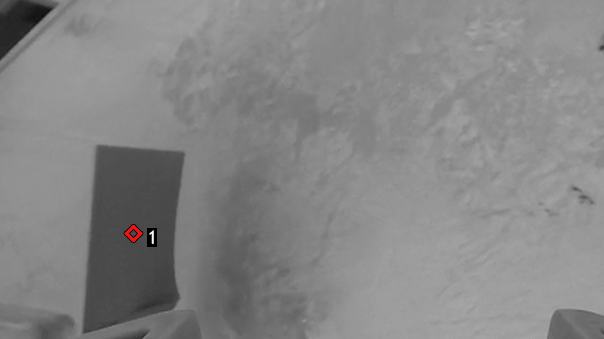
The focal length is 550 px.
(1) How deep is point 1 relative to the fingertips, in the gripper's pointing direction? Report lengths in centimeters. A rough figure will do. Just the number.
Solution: 19
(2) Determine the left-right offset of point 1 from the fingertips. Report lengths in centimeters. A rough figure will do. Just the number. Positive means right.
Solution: -14
